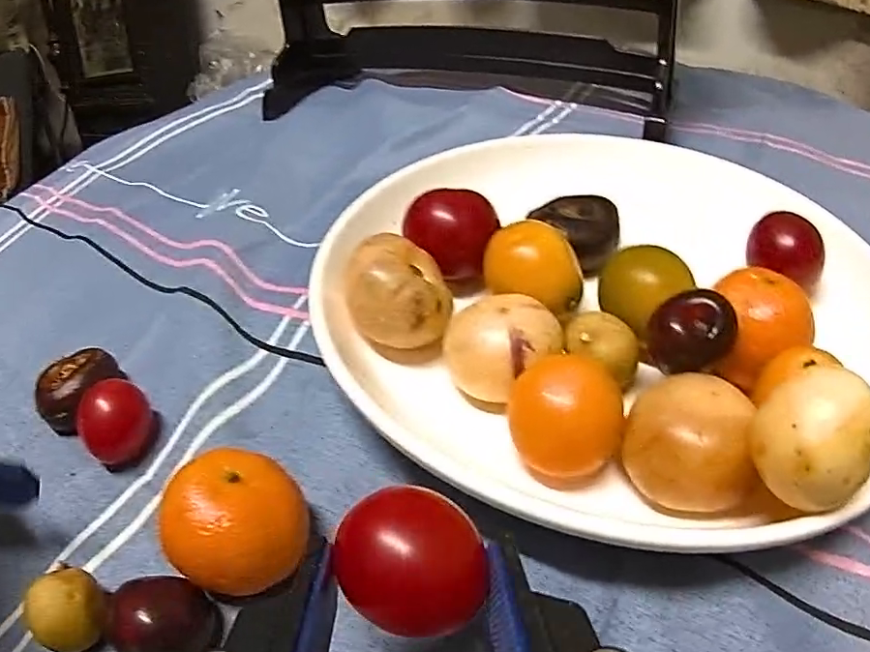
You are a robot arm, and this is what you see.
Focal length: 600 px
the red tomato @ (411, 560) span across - 31 mm
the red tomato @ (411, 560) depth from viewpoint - 109 mm
